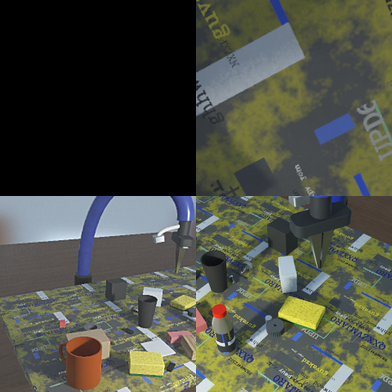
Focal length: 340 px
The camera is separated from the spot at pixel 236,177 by 10.4 in.
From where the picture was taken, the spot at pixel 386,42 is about 11.0 in away.
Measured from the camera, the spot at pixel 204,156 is 10.0 in away.
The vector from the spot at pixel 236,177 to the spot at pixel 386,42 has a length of 5.9 in.
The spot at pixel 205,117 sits 9.8 in from the camera.
